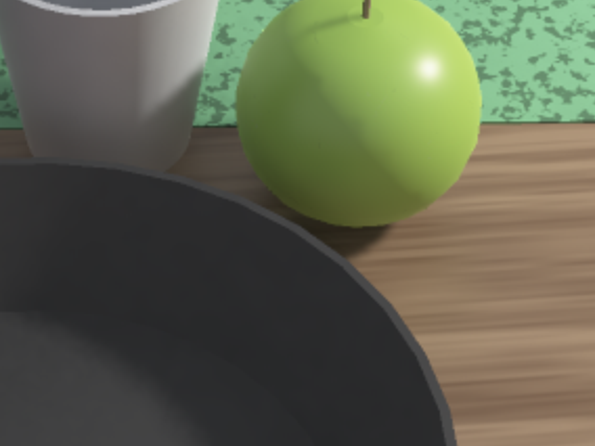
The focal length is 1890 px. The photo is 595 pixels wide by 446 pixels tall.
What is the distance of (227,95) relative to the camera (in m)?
0.683

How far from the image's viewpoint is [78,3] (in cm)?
66.1

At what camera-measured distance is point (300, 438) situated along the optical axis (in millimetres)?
565

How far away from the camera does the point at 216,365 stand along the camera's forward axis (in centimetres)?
58.4

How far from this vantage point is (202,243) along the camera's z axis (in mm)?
584

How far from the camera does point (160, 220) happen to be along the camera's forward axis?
58.7cm
